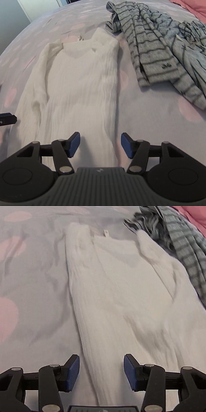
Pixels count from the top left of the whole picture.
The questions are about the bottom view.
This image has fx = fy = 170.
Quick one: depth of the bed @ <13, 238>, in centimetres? I'd say 29.8 cm.
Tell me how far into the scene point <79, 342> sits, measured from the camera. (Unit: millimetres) Close to 211 mm.
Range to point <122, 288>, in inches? That's 11.4 in.
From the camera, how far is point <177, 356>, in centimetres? Estimated at 21.6 cm.
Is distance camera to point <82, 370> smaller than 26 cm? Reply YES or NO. YES
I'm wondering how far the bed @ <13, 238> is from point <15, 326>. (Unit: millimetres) roughly 207 mm
